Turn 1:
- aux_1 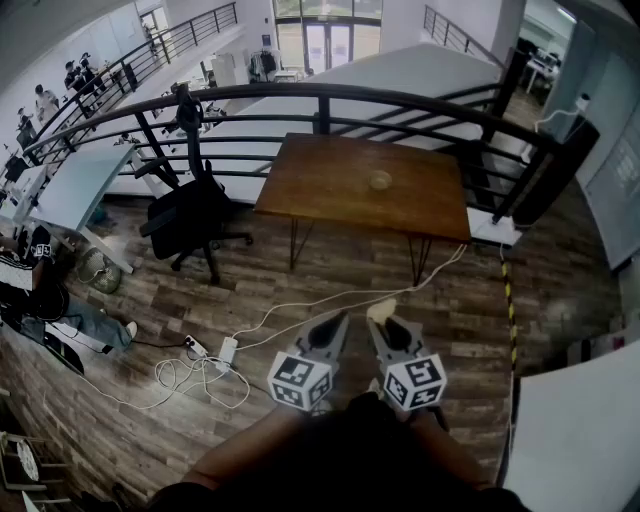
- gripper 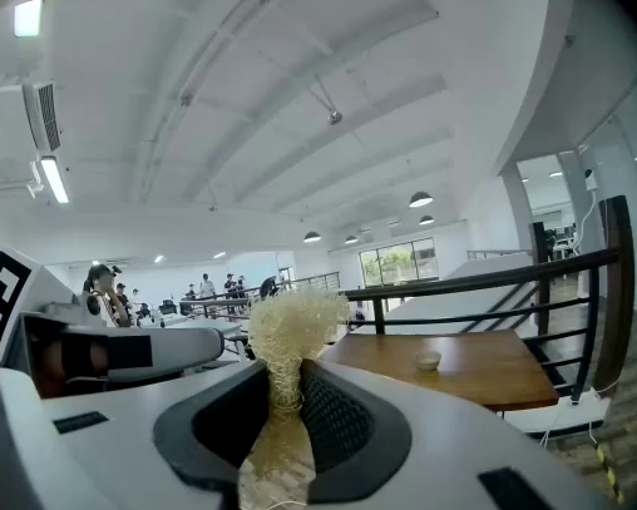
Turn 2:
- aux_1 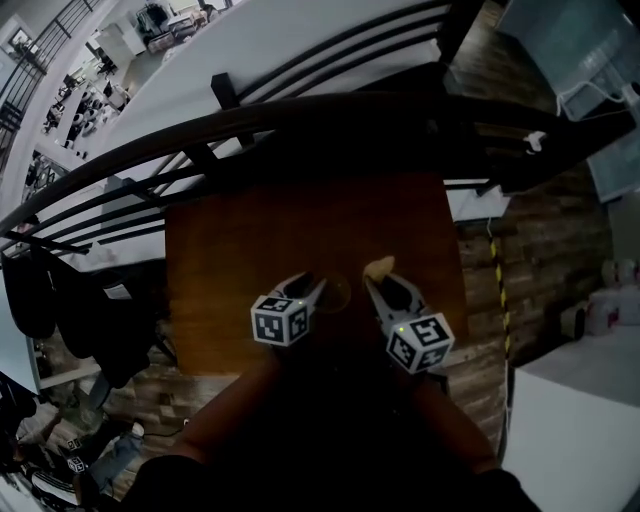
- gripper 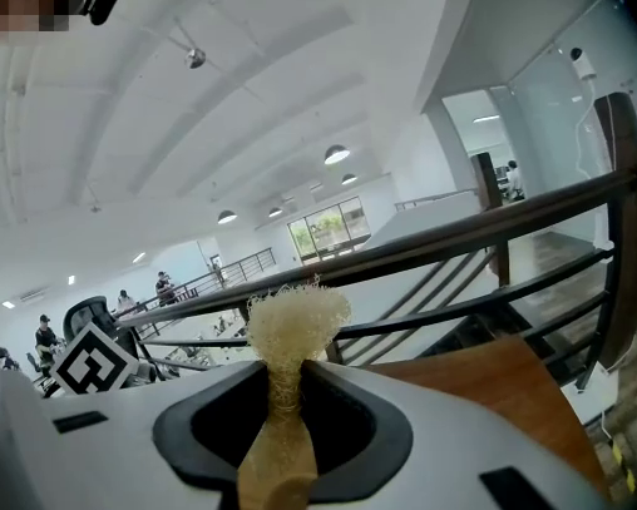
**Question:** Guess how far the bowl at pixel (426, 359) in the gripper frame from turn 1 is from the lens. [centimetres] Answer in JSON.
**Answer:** {"value_cm": 72}

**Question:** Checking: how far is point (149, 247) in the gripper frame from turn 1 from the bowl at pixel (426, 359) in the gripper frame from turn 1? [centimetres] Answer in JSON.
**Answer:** {"value_cm": 549}

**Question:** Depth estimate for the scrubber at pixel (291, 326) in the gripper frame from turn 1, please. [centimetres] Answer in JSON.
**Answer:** {"value_cm": 10}

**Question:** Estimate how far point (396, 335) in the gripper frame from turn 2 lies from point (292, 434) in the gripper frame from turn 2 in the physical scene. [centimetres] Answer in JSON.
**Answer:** {"value_cm": 223}

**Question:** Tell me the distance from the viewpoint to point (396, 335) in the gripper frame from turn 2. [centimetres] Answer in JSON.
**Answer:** {"value_cm": 197}

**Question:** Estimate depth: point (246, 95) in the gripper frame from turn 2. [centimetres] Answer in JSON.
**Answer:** {"value_cm": 260}

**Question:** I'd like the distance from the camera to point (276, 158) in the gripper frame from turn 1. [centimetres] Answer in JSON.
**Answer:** {"value_cm": 391}

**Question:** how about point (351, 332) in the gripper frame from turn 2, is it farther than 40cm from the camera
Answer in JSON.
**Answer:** {"value": true}

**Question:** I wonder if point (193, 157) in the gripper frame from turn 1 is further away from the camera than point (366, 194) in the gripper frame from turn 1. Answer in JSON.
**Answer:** {"value": false}

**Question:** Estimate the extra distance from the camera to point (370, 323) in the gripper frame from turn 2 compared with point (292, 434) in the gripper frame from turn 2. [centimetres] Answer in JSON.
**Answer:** {"value_cm": 47}

